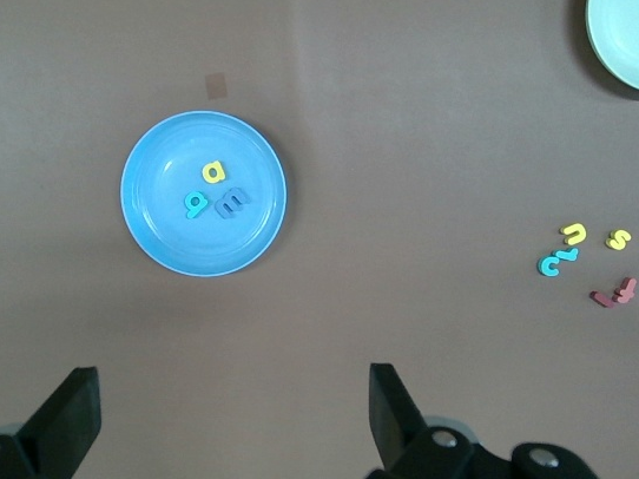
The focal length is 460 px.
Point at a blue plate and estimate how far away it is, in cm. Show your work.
Pixel: (203, 186)
Opposite edges: (203, 111), (203, 275)
Apparent size = 275 - 111 = 164 px
Physical size ≈ 19.8 cm
Distance from the camera = focal length × physical size / apparent size = 460 × 19.8 / 164 = 55.5 cm
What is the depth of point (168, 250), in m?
0.57
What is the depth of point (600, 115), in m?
0.54
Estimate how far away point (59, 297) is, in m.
0.59
